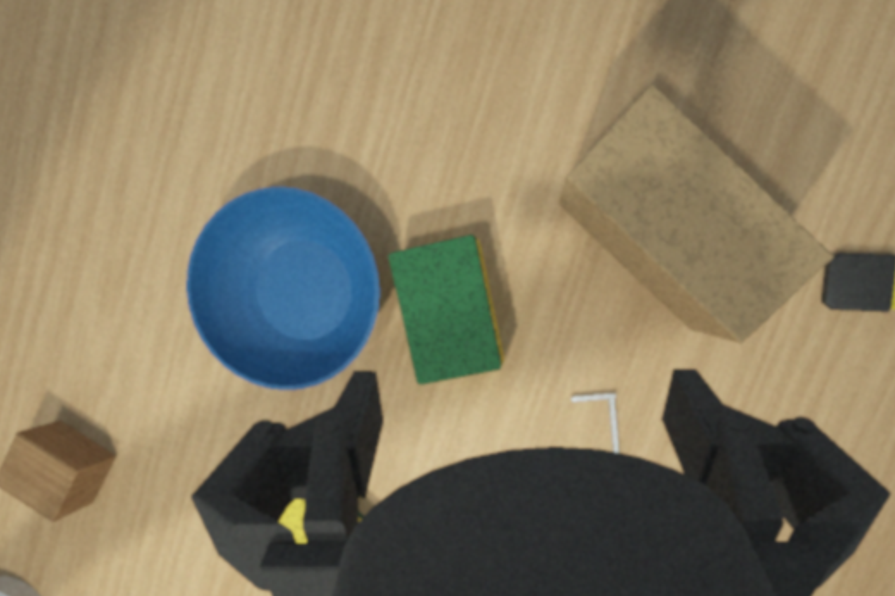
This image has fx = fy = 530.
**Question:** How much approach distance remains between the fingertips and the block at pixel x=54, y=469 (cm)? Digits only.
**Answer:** 15.2

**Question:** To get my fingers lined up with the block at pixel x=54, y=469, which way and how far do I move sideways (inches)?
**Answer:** left by 12.7

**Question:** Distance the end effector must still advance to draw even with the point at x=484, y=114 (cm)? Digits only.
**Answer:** 27.4

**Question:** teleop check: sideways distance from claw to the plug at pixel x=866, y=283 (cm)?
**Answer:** right by 23.6

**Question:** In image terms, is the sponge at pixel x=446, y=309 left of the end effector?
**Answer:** yes

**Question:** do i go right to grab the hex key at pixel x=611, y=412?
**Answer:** yes

